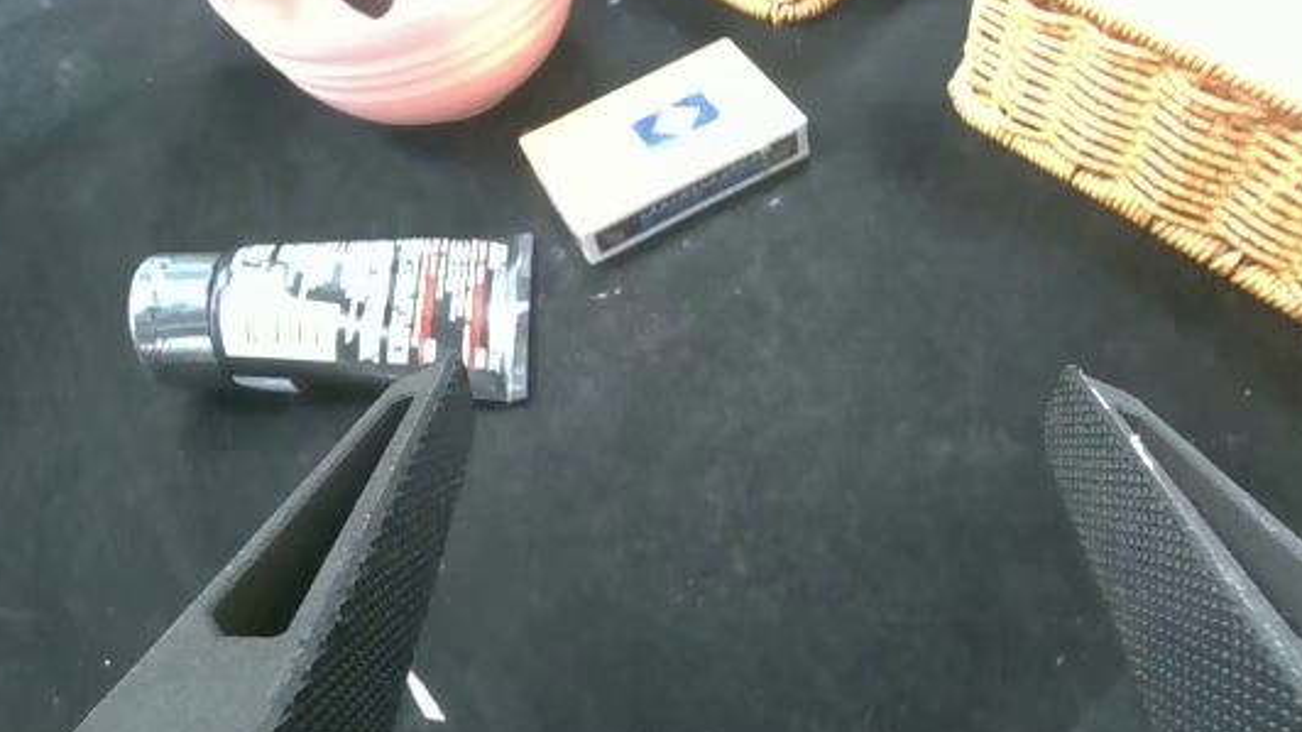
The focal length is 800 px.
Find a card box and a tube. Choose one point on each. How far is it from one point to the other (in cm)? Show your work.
Card box: at (666, 145), depth ≈ 29.9 cm
Tube: at (326, 312), depth ≈ 26.7 cm
Offset across the image ≈ 13.2 cm
Depth offset = 29.9 − 26.7 = 3.2 cm
Straight-line distance = √(offset across the image² + depth offset²) = √(13.2² + 3.2²) = 13.6 cm
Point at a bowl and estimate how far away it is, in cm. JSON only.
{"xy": [412, 42], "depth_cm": 27.7}
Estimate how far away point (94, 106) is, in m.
0.393
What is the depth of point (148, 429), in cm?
29.1
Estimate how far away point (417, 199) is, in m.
0.329
